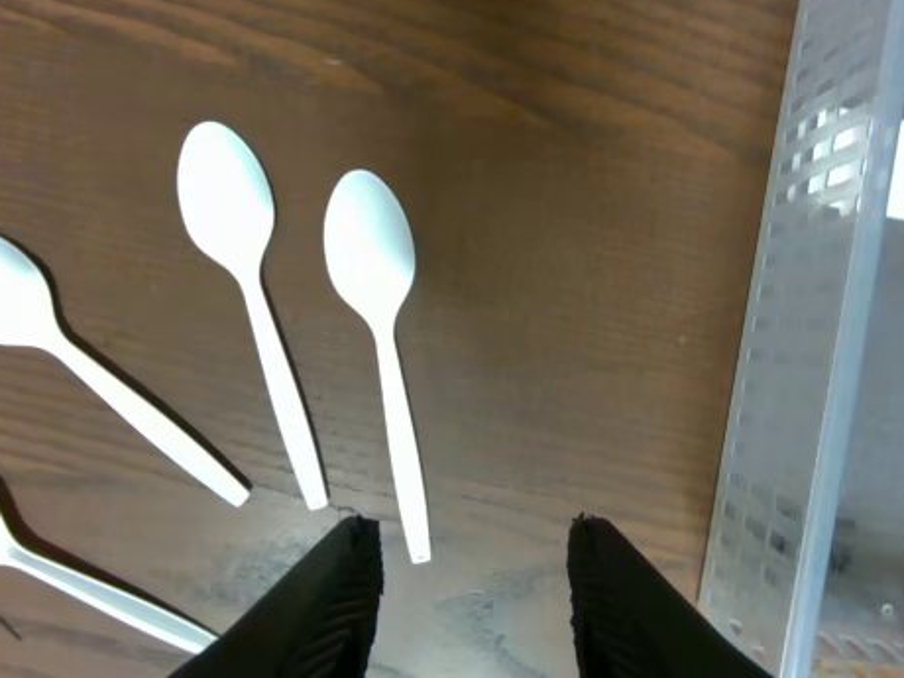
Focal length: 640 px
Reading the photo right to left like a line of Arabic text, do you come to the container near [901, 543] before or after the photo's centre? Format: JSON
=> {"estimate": "before"}
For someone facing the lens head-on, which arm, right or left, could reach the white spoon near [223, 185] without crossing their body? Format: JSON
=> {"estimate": "right"}
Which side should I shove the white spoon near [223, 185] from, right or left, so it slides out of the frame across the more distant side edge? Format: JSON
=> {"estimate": "left"}
